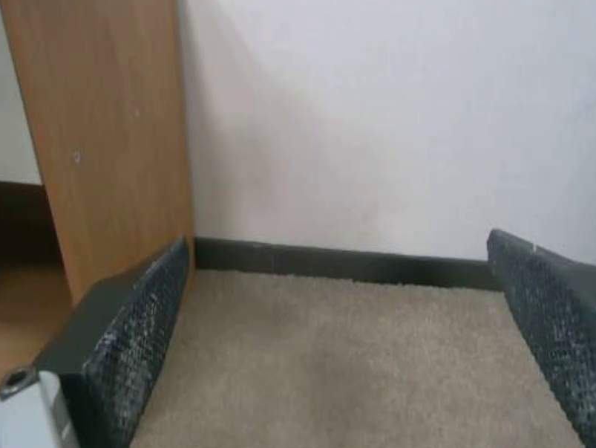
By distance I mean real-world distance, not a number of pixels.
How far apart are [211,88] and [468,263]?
1.777 feet

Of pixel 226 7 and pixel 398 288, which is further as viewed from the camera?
pixel 398 288

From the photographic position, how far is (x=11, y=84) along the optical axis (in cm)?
30.3

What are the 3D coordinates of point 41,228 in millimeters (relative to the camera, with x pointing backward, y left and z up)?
(-703, 498, -7)

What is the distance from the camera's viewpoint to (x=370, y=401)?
0.52 m

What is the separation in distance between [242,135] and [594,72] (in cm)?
59.5

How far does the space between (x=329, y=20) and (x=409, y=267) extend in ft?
1.24

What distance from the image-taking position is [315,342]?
60.5 centimetres

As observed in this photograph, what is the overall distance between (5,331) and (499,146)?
0.82 m

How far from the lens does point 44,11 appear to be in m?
0.31

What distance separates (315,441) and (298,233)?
31.5cm

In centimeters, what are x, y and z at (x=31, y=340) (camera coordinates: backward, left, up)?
(-51.1, 37.9, -12.5)

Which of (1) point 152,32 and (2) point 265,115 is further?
(2) point 265,115

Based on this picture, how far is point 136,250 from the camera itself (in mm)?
488

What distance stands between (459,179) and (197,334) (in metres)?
0.51

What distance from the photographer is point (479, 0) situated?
0.55 metres

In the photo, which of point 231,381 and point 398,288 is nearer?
point 231,381

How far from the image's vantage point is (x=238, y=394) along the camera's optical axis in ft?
1.73

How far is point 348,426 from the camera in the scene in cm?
48.6

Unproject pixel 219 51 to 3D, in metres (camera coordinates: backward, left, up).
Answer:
(-0.595, 0.129, 0.211)

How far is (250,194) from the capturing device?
68.6 cm
